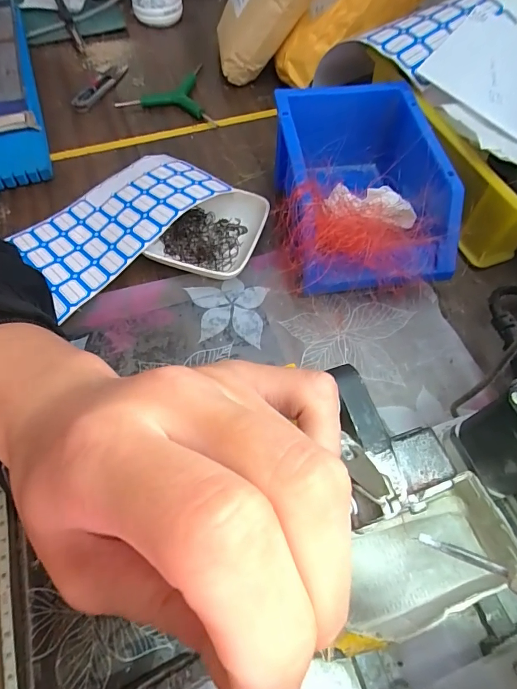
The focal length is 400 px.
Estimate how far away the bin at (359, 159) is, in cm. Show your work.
Edges: (368, 84), (368, 288)
Real size across the view ≈ 17.4 cm
Apparent size = 288 - 84 = 204 px
Depth = focal length · real size / apparent size = 400 · 17.4 / 204 = 34.1 cm
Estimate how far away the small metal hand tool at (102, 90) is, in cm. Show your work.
Edges: (75, 109), (125, 65)
Real size across the view ≈ 7.9 cm
Apparent size = √((125 - 75)² + (109 - 65)²) = 67 px
Depth = focal length · real size / apparent size = 400 · 7.9 / 67 = 47.2 cm
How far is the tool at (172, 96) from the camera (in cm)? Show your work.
Edges: (114, 106), (201, 66)
Real size across the view ≈ 11.0 cm
Apparent size = √((201 - 114)² + (106 - 66)²) = 96 px
Depth = focal length · real size / apparent size = 400 · 11.0 / 96 = 45.8 cm
